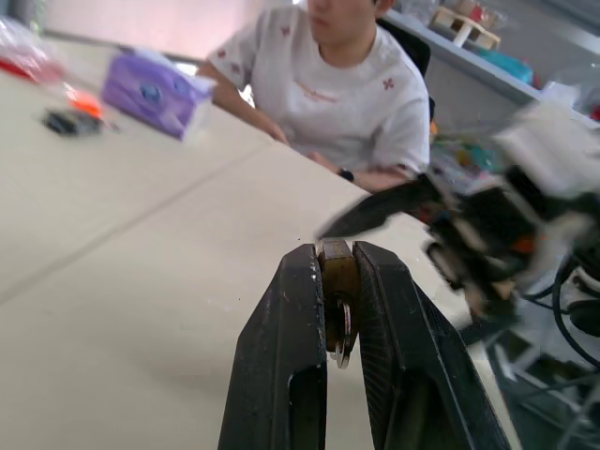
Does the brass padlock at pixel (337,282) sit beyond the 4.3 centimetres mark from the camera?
yes
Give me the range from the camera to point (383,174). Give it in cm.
92.5 centimetres
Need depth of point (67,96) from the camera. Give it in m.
0.446 metres
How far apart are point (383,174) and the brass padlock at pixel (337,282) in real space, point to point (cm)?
87.2 centimetres
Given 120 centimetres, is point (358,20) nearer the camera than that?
yes
